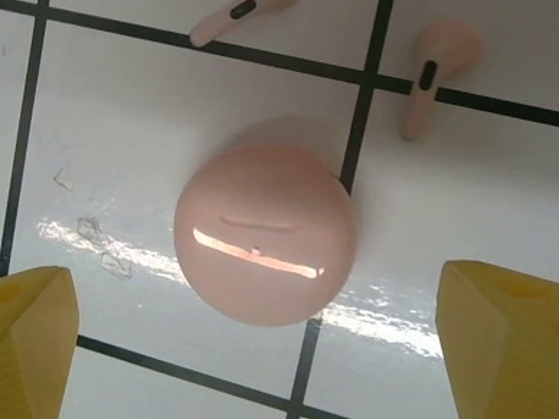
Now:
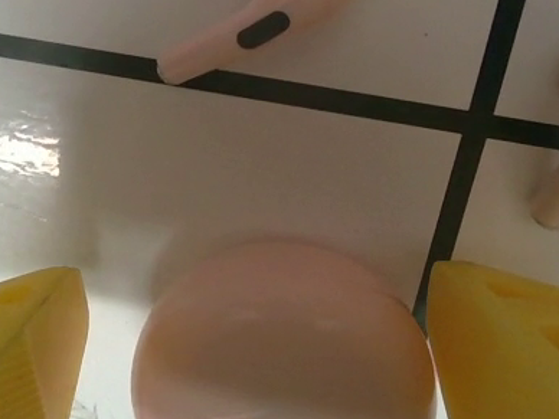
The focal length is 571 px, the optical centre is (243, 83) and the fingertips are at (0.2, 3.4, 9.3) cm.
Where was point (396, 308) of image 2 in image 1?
[331, 179]
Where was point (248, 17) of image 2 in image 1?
[235, 2]
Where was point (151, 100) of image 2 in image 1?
[186, 58]
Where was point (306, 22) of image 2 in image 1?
[267, 7]
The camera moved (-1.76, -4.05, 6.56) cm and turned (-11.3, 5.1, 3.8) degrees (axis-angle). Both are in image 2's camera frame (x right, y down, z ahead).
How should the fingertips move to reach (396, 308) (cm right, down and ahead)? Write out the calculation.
In image 1: (331, 179)
Lens distortion: small
Corrected for the turn = (331, 179) rotated by (11.3, -5.1, -3.8) degrees = (281, 61)
Parallax in y = 61 − 308 = -247 px
Pixels from centre = 61 − 83 = -22 px
Depth = (focal length × move down − pixels from centre × move ahead) ÷ parallax = (571 × (-4.05) − (-22) × 6.56) ÷ (-247) = (-2312.55 − (-144.32)) ÷ (-247) = -2168.23 ÷ (-247) = 8.8 cm
Right of the camera = (x − centre x) × depth ÷ focal length = (396 − 243) × 8.8 ÷ 571 = 2.4 cm
Down from the camera = (y − centre y) × depth ÷ focal length = (308 − 83) × 8.8 ÷ 571 = 3.5 cm
Offset = (right, down, depth) − fingertips = (2.4, 3.5, 8.8) − (0.2, 3.4, 9.3) = (2.2, 0.1, -0.5) cm
Between the fingers? maybe
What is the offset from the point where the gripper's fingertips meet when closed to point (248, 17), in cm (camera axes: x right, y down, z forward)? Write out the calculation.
In image 1: (235, 2)
Lens distortion: small
Corrected for the turn = (235, 2) rotated by (11.3, -5.1, -3.8) degrees = (173, -116)
Parallax in y = -116 − 17 = -133 px
Pixels from centre = -116 − 83 = -199 px
Depth = (focal length × move down − pixels from centre × move ahead) ÷ parallax = (571 × (-4.05) − (-199) × 6.56) ÷ (-133) = (-2312.55 − (-1305.44)) ÷ (-133) = -1007.11 ÷ (-133) = 7.6 cm
Right of the camera = (x − centre x) × depth ÷ focal length = (248 − 243) × 7.6 ÷ 571 = 0.1 cm
Down from the camera = (y − centre y) × depth ÷ focal length = (17 − 83) × 7.6 ÷ 571 = -0.9 cm
Offset = (right, down, depth) − fingertips = (0.1, -0.9, 7.6) − (0.2, 3.4, 9.3) = (-0.1, -4.3, -1.7) cm
Between the fingers? no
